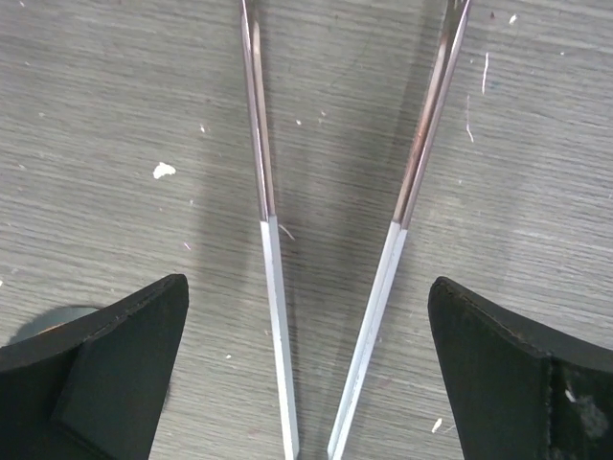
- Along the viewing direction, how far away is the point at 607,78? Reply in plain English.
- The camera sees the point at 607,78 at a depth of 17.9 centimetres.
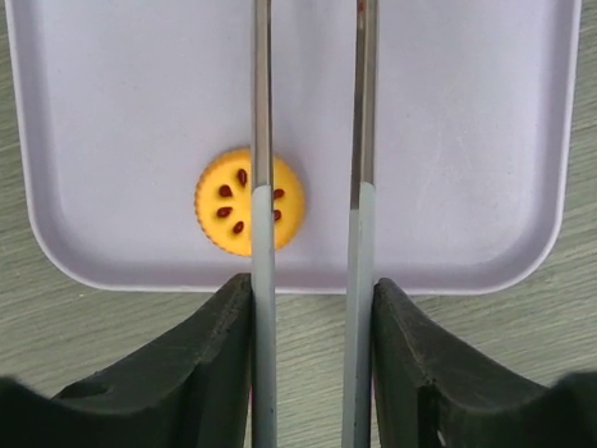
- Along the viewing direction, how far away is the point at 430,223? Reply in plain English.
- The camera sees the point at 430,223 at a depth of 23.4 centimetres.
